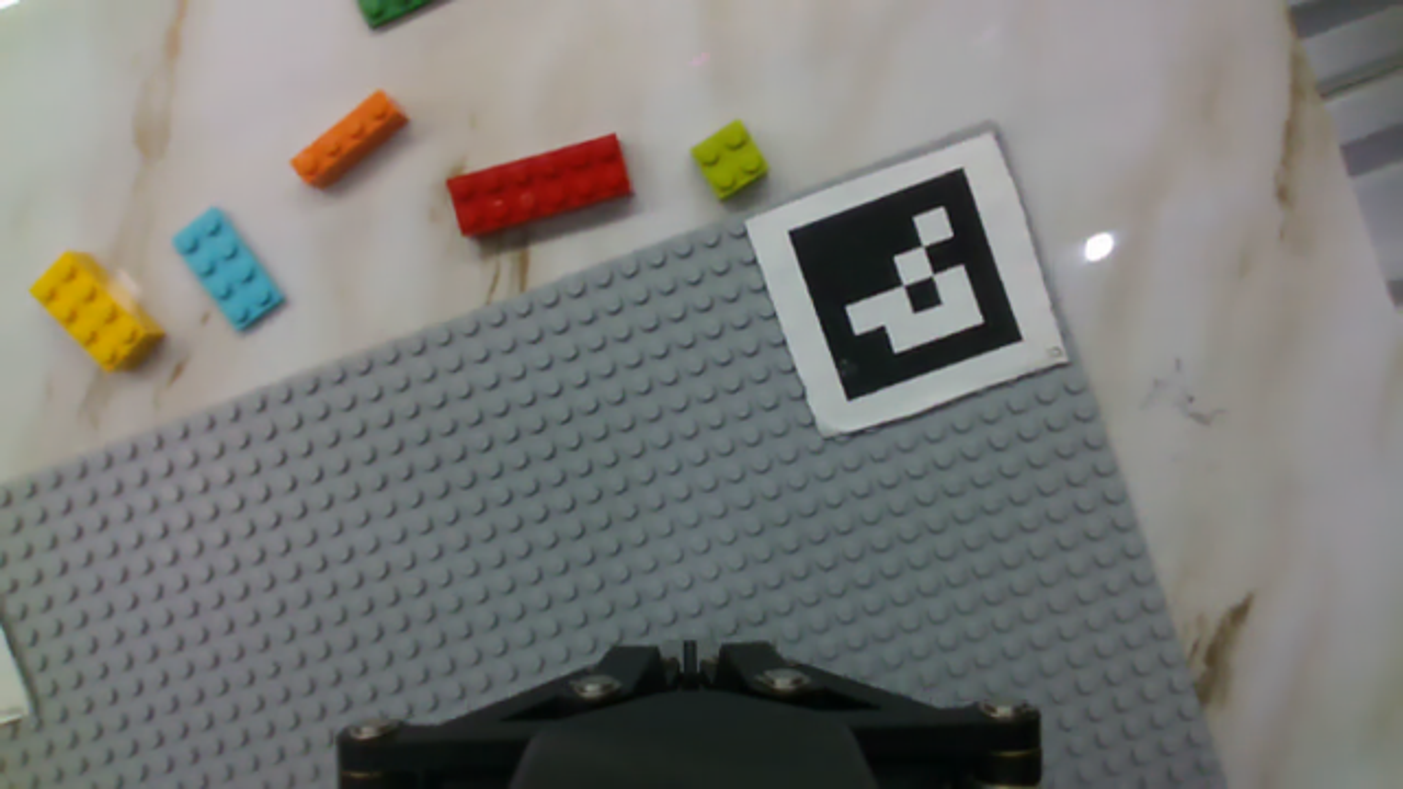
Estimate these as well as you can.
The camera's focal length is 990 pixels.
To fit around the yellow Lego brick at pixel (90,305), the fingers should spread 18mm.
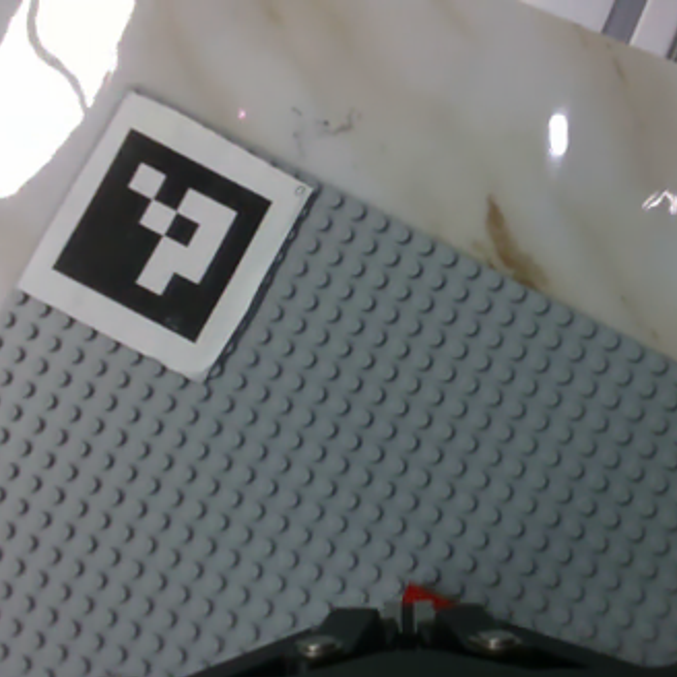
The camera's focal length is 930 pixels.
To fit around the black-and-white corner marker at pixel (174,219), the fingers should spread 66mm.
